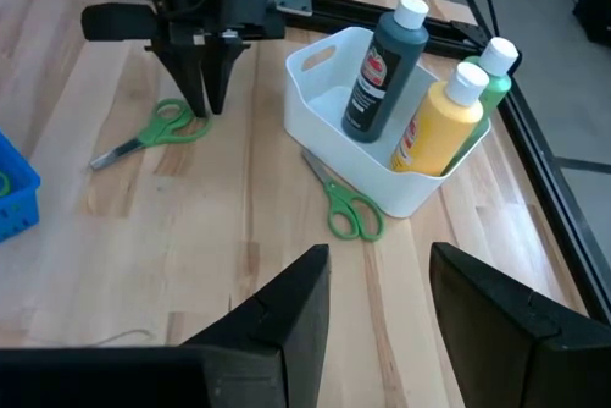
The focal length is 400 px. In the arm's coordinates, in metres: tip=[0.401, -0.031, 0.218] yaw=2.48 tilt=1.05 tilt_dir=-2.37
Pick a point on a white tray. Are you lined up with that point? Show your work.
White tray: pixel (329, 95)
Going straight down, the gripper lands: below the image
Error right in the image ≈ 0.011 m
Error up in the image ≈ 0.350 m
Image right, in the arm's axes = (cos(yaw), sin(yaw)) = (cos(2.48), sin(2.48)) = (-0.789, 0.614)
Image up, in the arm's axes = (-sin(yaw), cos(yaw)) = (-0.614, -0.789)
Move = error right × image right + error up × image up = 0.011 × (-0.789, 0.614) + 0.350 × (-0.614, -0.789) = (-0.224, -0.269) m
New position = tip + move = (0.401, -0.031) + (-0.224, -0.269) = (0.177, -0.300) m
Length of the move = √((-0.224)² + (-0.269)²) = 0.350 m
Lined up (within 0.02 m)? 0.350 ≥ 0.02, so no
